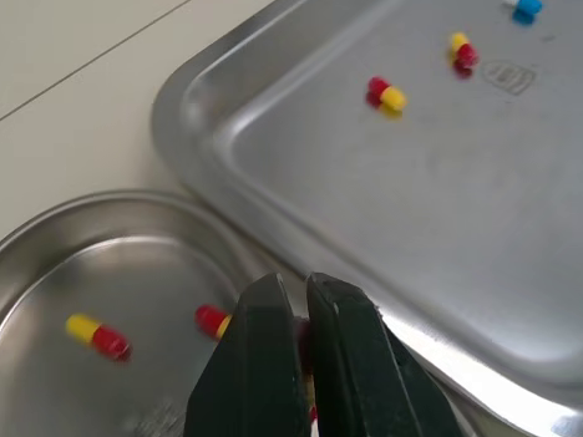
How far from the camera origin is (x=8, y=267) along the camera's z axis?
0.16 meters

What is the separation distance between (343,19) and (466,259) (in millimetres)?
148

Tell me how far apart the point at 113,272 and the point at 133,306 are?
16 mm

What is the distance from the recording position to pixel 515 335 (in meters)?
0.17

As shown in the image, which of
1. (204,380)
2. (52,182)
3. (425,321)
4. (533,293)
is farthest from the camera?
(52,182)

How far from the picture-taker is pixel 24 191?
0.20 m

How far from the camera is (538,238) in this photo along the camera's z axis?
190 millimetres

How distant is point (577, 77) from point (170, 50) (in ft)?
0.65

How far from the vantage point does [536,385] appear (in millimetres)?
140

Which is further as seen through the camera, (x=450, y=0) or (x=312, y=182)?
(x=450, y=0)

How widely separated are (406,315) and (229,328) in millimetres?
80

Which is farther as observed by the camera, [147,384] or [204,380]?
[147,384]

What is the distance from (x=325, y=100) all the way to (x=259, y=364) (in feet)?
0.60

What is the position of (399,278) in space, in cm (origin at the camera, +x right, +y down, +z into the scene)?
(3.8, 2.1, 17.8)

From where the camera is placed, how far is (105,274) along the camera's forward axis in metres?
0.17

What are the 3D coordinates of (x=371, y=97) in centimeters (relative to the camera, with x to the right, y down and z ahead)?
(3.7, -5.6, 23.4)

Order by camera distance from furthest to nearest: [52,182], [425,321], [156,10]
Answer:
[156,10]
[52,182]
[425,321]

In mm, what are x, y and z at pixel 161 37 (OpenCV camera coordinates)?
(-70, -97, 263)

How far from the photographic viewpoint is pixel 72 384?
0.15 meters

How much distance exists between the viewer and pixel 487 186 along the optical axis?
0.20 m

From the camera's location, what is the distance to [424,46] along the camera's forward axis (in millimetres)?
257

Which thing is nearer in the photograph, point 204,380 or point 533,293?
point 204,380

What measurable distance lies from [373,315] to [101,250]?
0.13 metres
